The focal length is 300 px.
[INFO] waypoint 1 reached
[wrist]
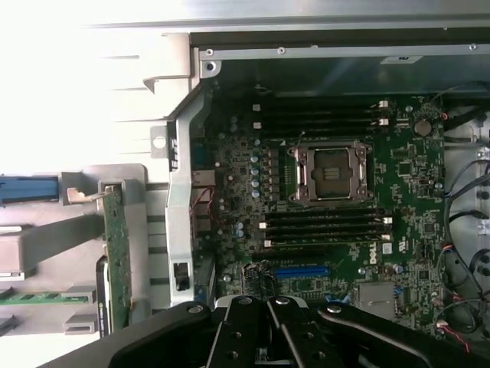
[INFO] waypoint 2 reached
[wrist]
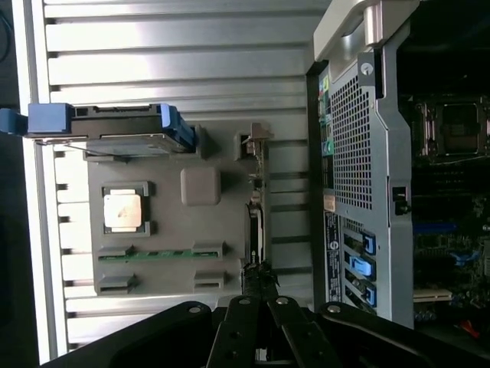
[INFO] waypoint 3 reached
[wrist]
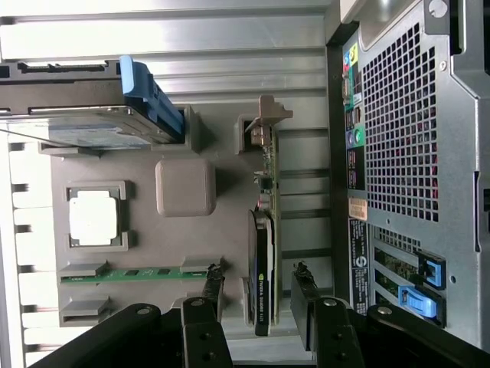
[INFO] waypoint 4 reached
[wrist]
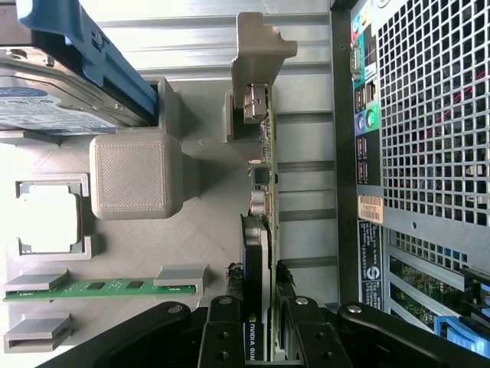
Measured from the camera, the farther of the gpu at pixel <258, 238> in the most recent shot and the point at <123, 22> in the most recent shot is the point at <123, 22> in the most recent shot.
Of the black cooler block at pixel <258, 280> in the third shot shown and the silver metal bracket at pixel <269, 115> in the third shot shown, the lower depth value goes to the silver metal bracket.
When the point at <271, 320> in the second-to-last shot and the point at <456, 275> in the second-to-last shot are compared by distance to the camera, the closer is the point at <456, 275> in the second-to-last shot.
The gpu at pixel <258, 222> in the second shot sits 11.5 inches from the camera.
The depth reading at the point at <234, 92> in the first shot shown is 12.4 inches.
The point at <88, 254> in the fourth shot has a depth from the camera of 9.0 inches.
